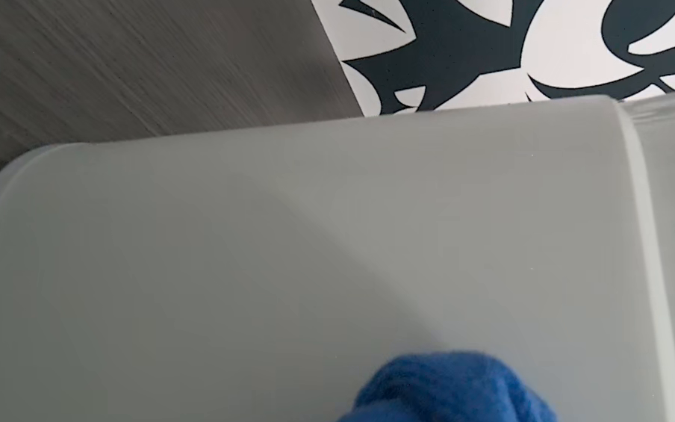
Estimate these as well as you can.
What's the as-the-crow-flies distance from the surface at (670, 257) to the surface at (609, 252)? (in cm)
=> ~1.5 centimetres
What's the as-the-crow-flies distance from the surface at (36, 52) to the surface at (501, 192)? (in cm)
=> ~16.4 centimetres
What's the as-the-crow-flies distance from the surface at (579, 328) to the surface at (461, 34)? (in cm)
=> ~44.9 centimetres
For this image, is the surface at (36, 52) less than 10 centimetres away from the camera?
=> No
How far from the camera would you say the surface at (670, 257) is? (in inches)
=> ~4.2 inches
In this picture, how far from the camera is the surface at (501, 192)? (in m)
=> ~0.124 metres
